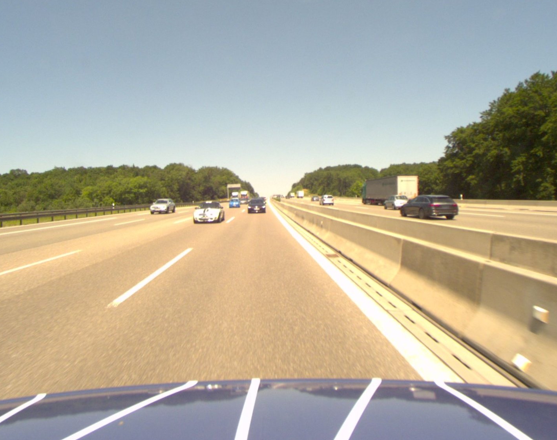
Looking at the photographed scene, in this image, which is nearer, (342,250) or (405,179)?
(342,250)

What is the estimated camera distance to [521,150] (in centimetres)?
6367

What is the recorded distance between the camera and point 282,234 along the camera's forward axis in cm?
1592

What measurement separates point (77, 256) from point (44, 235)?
8658 mm

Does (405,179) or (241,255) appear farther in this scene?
(405,179)

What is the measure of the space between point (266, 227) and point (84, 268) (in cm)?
1209

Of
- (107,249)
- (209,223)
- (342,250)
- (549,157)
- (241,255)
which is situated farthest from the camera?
(549,157)

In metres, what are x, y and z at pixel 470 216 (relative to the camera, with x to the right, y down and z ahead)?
(9.40, -0.21, 18.49)

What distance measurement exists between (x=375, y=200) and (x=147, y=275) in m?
49.7

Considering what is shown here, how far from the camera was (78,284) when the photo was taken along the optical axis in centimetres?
712

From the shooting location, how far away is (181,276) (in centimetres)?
777

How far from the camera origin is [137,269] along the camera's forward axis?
853 cm

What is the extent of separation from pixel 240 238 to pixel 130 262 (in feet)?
19.0

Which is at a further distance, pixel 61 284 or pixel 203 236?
pixel 203 236

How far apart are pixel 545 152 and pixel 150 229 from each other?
6785cm

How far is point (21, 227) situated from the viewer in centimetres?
2310

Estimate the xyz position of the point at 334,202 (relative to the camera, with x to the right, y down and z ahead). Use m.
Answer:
(7.94, -2.67, 53.75)

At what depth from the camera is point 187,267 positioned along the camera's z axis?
877cm

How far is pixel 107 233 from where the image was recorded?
17604mm

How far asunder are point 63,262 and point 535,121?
250 feet

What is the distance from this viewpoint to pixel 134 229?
19.8 metres

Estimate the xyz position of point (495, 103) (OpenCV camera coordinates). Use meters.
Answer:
(44.13, -24.17, 75.45)

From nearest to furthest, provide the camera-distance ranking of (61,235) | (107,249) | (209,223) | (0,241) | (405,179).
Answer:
(107,249), (0,241), (61,235), (209,223), (405,179)
